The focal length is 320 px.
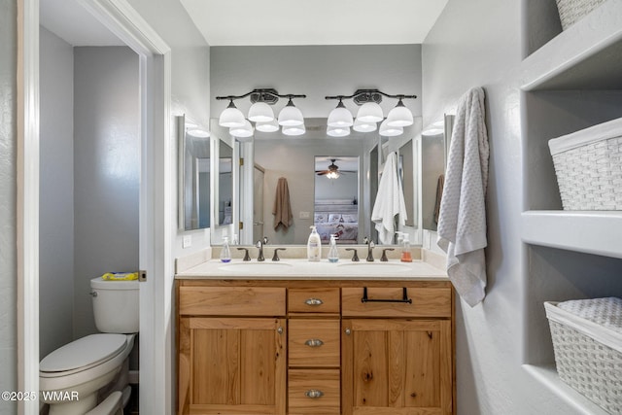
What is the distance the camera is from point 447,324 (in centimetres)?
171

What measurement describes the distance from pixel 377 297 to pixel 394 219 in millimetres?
759

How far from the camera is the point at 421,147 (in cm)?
223

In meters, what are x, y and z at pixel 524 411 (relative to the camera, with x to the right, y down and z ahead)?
(0.79, 0.75, 1.16)

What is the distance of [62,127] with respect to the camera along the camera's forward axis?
2229mm

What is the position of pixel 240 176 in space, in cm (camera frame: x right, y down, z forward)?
(-53, -24, 239)

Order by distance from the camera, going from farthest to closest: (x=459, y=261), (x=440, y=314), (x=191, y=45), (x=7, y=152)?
(x=191, y=45) > (x=440, y=314) > (x=459, y=261) > (x=7, y=152)

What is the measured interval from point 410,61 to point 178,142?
1727 mm

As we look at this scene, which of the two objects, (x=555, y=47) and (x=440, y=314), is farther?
(x=440, y=314)

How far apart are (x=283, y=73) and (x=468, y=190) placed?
162cm

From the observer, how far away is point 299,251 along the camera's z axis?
2.35m

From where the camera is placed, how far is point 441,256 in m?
1.91

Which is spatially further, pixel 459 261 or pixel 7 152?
pixel 459 261

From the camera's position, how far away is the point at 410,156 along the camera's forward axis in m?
2.29

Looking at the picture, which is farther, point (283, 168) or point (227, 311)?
point (283, 168)

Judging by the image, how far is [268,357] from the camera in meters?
1.72

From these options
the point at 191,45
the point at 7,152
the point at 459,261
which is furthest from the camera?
the point at 191,45

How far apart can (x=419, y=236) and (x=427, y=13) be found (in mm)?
1457

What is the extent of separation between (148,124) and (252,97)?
0.89 metres

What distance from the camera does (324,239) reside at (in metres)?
2.35

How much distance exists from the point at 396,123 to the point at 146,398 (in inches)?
87.3

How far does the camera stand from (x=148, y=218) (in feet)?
5.42

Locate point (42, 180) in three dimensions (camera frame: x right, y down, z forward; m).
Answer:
(-1.78, -0.18, 2.10)
